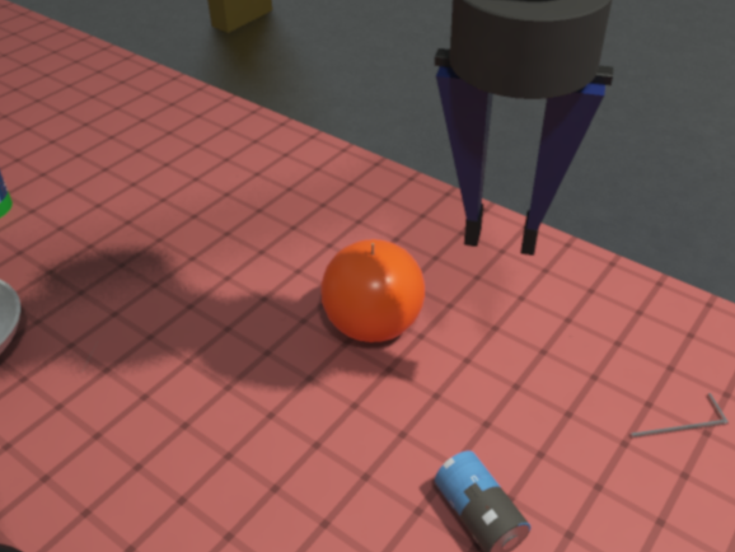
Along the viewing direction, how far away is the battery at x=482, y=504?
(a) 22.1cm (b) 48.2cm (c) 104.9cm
b
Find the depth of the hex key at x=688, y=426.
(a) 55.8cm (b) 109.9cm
a
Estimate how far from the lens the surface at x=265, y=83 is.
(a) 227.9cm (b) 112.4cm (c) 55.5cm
a
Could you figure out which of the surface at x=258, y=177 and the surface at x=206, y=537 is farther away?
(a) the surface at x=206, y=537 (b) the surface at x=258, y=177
b
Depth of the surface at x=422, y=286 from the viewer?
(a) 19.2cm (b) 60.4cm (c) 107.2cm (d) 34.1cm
b
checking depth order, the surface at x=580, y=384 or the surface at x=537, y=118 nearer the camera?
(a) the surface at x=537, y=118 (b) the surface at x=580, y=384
b
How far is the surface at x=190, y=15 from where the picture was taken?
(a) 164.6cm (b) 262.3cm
b
